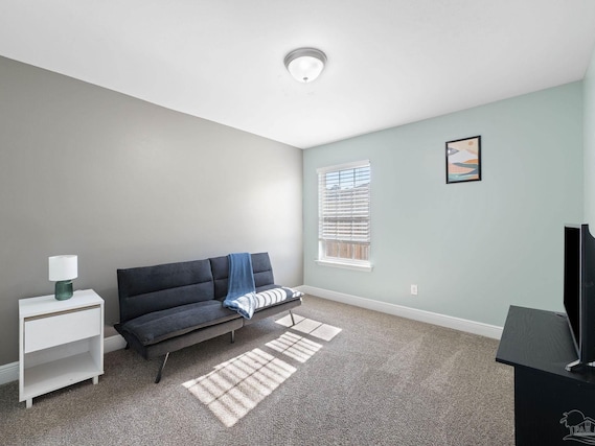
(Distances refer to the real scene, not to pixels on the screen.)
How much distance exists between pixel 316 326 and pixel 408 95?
8.90 ft

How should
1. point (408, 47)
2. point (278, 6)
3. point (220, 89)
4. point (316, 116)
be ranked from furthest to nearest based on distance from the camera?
point (316, 116) → point (220, 89) → point (408, 47) → point (278, 6)

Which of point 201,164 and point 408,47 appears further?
point 201,164

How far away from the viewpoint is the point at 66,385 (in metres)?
1.99

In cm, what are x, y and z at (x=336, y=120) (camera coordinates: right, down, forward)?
(47, -128, 353)

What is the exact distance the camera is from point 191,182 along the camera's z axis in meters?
3.29

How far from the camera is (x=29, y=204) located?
86.6 inches

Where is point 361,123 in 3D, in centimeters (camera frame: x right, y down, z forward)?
(81, -128, 366)

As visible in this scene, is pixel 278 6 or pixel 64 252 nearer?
pixel 278 6

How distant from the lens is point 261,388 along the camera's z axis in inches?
83.3

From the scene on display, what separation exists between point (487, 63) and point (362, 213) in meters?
2.23

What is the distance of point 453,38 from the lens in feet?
6.62

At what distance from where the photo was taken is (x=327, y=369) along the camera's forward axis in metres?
2.42

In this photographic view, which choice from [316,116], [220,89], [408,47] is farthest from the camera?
[316,116]

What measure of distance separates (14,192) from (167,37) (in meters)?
1.74

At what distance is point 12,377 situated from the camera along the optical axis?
211 centimetres

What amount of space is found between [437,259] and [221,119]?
3.15 m

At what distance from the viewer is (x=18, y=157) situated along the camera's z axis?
2150 mm

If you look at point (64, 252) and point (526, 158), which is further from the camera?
point (526, 158)

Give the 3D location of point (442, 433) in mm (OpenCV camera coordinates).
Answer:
(859, 1256, 1710)

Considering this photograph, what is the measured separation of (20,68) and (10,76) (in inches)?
4.0

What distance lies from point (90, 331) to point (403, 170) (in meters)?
3.70

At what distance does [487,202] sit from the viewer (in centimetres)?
311
